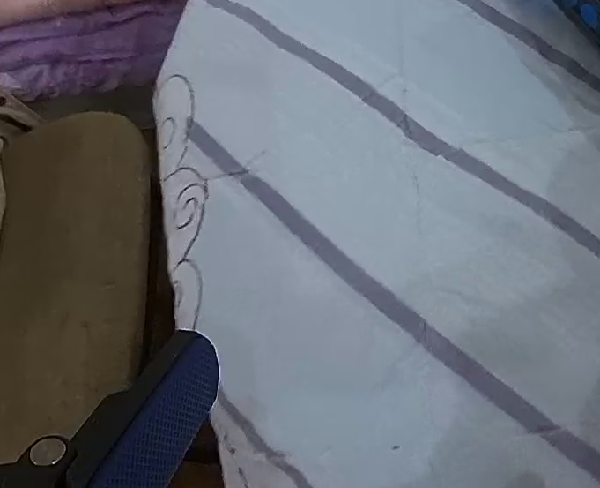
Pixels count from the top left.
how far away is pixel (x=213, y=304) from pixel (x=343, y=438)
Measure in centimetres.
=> 6.6 cm
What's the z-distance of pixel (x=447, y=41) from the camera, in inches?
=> 8.4 in
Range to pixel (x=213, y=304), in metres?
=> 0.195 m
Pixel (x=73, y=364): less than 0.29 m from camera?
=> no
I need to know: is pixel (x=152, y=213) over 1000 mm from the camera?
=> no
